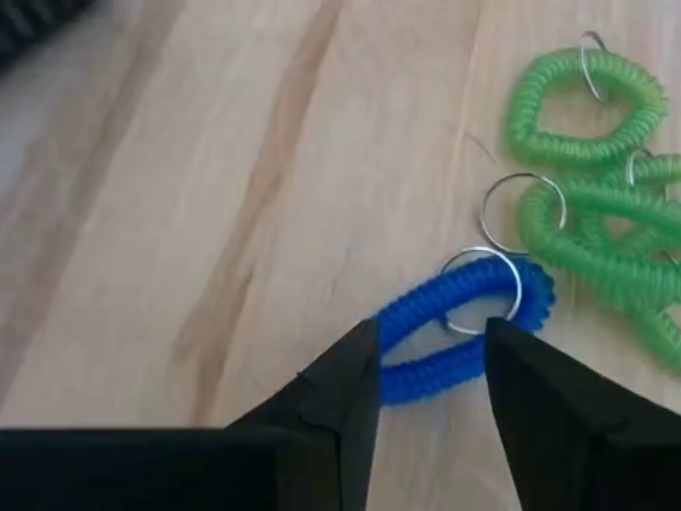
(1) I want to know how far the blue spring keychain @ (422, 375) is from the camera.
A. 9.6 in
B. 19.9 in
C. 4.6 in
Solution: C
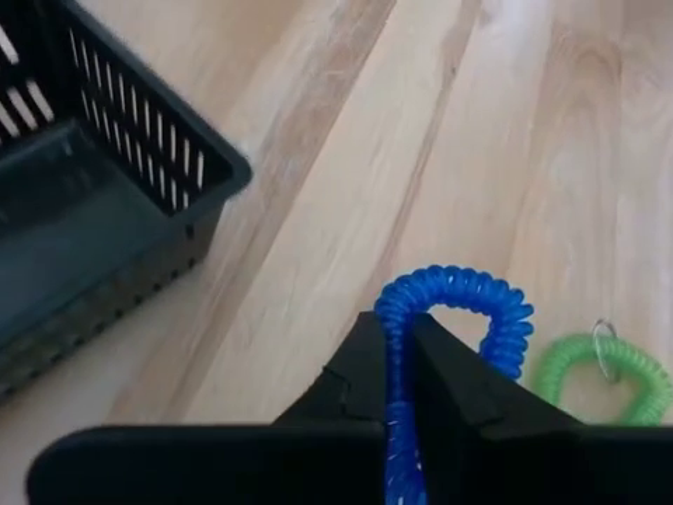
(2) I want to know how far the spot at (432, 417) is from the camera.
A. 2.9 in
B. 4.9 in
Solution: A
